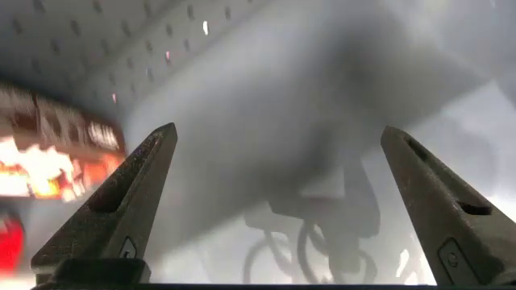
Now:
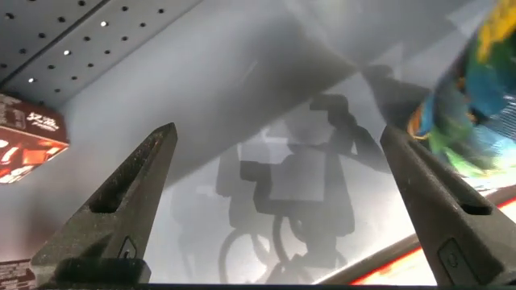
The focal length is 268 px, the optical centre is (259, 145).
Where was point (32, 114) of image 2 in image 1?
[92, 128]
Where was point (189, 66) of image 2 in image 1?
[258, 75]
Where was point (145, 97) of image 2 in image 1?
[208, 110]
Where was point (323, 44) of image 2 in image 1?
[434, 47]
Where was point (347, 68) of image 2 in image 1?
[470, 78]
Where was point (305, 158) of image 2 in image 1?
hidden
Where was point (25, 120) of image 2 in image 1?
[86, 135]
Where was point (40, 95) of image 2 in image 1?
[102, 106]
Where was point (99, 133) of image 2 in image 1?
hidden
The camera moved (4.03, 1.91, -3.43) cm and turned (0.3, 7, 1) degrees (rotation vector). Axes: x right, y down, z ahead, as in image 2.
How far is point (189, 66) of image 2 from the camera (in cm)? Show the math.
Same point in image 1: (258, 75)
Lens distortion: small
Corrected for the turn = (258, 75) rotated by (-0.3, -7, -1) degrees = (224, 76)
Shift in x = 224 - 189 = 35 px
Pixels from centre = 224 - 259 = -35 px
Depth = (focal length × move right - pixels from centre × move ahead) / shift = (268 × 4.03 - (-35) × (-3.43)) / 35 = (1080.04 - 120.05) / 35 = 959.99 / 35 = 27.4 cm
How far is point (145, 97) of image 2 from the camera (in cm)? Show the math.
Same point in image 1: (208, 110)
Lens distortion: small
Corrected for the turn = (208, 110) rotated by (-0.3, -7, -1) degrees = (173, 112)
Shift in x = 173 - 145 = 28 px
Pixels from centre = 173 - 259 = -86 px
Depth = (focal length × move right - pixels from centre × move ahead) / shift = (268 × 4.03 - (-86) × (-3.43)) / 28 = (1080.04 - 294.98) / 28 = 785.06 / 28 = 28.0 cm
